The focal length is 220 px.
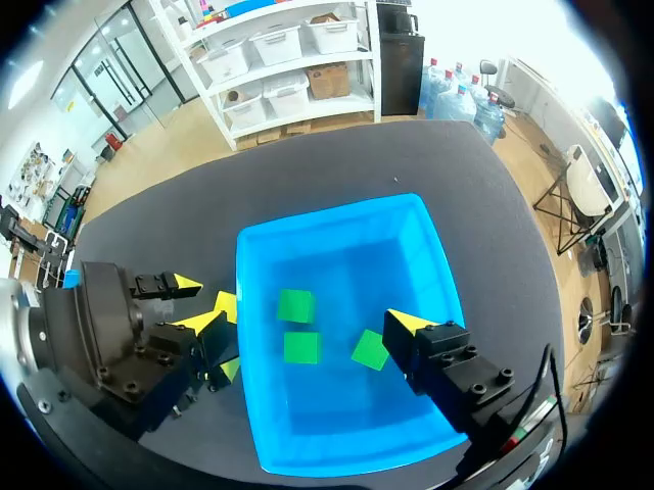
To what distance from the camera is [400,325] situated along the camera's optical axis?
0.291ft

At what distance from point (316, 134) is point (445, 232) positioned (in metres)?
0.254

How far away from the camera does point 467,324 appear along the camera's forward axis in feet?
0.573

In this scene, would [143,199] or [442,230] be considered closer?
[442,230]

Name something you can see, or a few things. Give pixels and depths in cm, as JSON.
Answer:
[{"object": "green cubes", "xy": [300, 348], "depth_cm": 16.9}]

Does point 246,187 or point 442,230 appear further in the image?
point 246,187

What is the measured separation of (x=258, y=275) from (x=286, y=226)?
0.060 metres

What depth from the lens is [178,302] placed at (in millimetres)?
251

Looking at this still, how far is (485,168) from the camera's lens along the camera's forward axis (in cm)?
25.0

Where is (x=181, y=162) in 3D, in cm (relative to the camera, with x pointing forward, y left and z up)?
(165.8, 124.4, 70.9)

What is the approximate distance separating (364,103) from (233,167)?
1311 mm

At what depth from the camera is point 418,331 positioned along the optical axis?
0.075 meters

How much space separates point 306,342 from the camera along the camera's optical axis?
17.1 cm

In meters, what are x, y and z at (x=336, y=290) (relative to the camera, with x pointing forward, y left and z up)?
(0.218, -0.023, -0.054)

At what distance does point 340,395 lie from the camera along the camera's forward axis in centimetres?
17.1

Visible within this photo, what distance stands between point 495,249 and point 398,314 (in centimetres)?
21.3

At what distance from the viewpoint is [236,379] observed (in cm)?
19.6

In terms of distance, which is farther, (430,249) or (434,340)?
(430,249)
